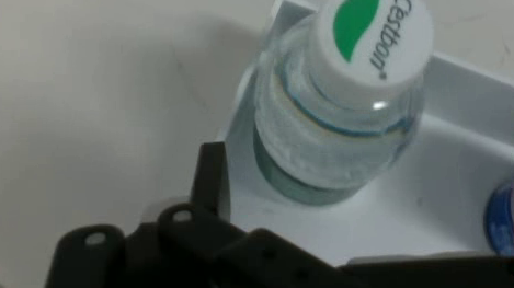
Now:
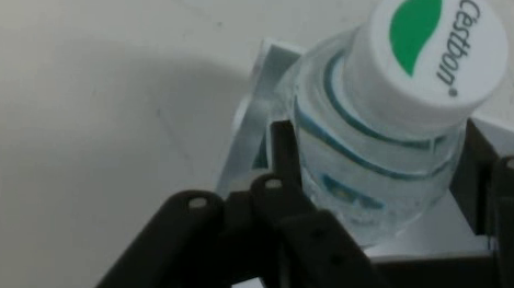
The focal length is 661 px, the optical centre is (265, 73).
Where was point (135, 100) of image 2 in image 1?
[158, 54]
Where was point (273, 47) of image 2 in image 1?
[285, 3]
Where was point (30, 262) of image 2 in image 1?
[64, 194]
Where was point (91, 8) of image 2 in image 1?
out of view
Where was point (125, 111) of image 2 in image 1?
[149, 64]
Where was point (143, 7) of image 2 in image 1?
out of view
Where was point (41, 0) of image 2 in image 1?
out of view
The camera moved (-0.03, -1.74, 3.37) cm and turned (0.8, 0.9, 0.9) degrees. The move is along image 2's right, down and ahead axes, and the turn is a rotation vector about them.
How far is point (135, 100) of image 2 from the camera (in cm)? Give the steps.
Match in image 1: (158, 54)
Lens distortion: small
With the camera's turn undone = (158, 54) rotated by (-0.8, -0.9, -0.9) degrees = (147, 65)
Shift in y = 65 - 100 = -35 px
Pixels from centre = 65 - 73 = -8 px
Depth = (focal length · move down - pixels from centre · move ahead) / shift = (661 · (-1.74) - (-8) · 3.37) / (-35) = (-1150.14 - (-26.96)) / (-35) = -1123.18 / (-35) = 32.1 cm
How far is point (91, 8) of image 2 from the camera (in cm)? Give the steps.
Match in image 1: out of view, so can't triangulate
Depth ≈ 34.2 cm
